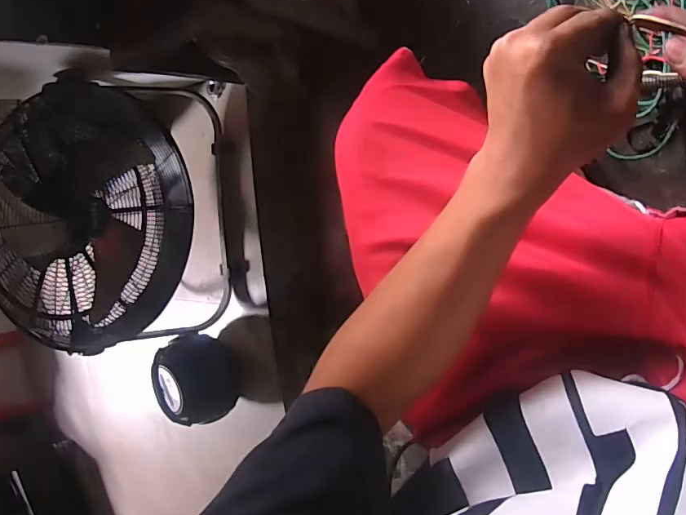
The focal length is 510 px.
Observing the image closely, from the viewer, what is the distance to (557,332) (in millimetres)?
350

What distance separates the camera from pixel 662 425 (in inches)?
10.63

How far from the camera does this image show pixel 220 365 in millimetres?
1098

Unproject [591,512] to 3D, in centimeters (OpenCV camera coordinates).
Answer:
(14.4, 15.5, 24.6)

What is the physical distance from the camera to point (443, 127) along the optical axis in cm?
41.4

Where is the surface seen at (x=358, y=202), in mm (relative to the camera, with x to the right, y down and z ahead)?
(13, -48, 439)

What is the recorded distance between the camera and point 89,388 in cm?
194.5

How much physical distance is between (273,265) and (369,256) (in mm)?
718

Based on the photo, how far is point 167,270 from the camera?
1166 mm

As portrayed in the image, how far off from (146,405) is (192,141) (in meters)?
0.985

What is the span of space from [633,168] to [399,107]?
1.722 ft

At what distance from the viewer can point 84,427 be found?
79.50 inches

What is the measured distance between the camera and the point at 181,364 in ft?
3.609

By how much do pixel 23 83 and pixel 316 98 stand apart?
657mm

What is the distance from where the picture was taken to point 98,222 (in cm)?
94.1

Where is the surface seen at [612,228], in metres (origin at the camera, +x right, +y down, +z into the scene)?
(0.207, -0.020, 0.351)

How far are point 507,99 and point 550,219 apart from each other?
16.1cm

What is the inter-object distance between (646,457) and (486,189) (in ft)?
0.686
